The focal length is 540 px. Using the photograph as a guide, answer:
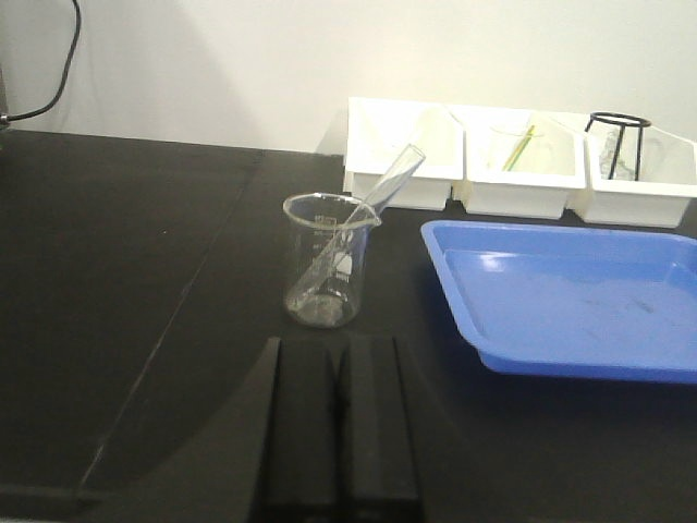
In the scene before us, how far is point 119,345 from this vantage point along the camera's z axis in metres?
0.42

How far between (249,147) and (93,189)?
0.32m

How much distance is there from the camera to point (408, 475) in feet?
0.24

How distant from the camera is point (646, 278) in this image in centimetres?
58.6

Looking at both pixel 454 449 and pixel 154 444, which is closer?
pixel 454 449

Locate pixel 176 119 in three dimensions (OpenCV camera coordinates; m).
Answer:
(-0.288, -0.215, 0.972)

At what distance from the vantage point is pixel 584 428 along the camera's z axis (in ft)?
1.22

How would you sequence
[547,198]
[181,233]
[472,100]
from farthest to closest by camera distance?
[472,100]
[547,198]
[181,233]

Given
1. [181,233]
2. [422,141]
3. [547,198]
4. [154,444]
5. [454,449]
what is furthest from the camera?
[422,141]

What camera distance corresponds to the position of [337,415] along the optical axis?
0.297 feet

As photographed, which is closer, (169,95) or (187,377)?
(187,377)

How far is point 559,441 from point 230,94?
0.79 m

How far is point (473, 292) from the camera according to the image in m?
0.53

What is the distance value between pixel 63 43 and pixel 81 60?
38mm

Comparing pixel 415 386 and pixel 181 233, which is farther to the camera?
pixel 181 233

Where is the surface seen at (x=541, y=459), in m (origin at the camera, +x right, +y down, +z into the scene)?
(0.131, 0.141, 0.344)

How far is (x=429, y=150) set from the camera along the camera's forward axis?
0.81 m

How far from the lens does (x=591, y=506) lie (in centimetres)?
31.3

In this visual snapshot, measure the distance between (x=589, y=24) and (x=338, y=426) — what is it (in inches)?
38.81

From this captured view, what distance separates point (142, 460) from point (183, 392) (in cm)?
6.1

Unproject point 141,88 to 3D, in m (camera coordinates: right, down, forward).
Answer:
(-0.346, -0.264, 0.953)

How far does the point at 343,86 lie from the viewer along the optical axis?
0.94 meters

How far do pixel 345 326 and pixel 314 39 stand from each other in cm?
61.0
